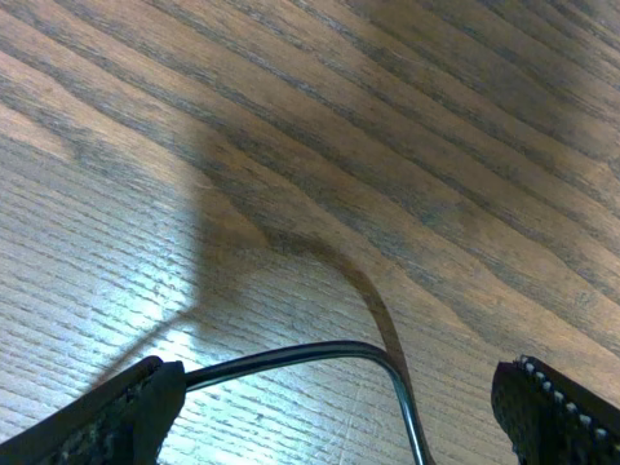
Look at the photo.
Find out if the surface at (211, 351) is farther than 260 mm from the camera
Format: JSON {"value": false}
Can you estimate how far the surface at (136, 217) is from the surface at (578, 301), in mm? Format: JSON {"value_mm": 145}
Find the depth of the surface at (578, 301). (in mm) Format: JSON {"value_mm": 136}
